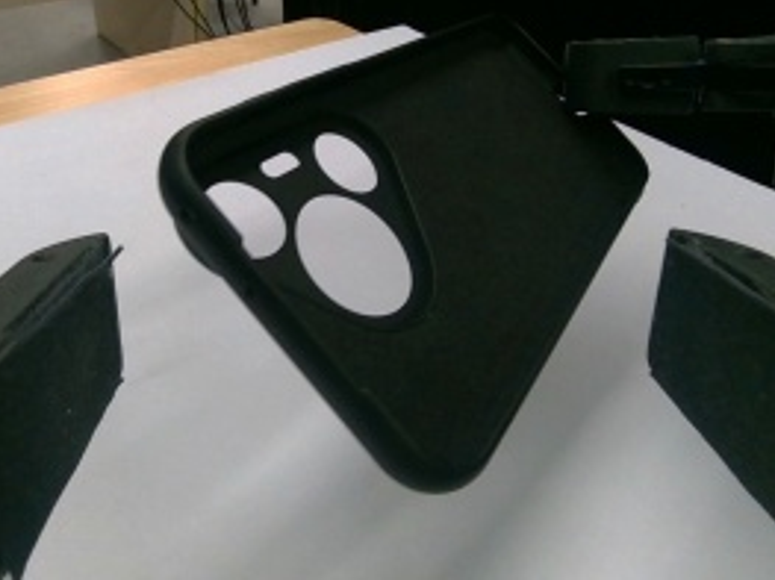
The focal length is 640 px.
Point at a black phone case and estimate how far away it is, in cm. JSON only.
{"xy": [508, 189], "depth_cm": 17.5}
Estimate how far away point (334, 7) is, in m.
1.409
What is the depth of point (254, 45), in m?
0.554
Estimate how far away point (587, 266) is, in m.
0.172
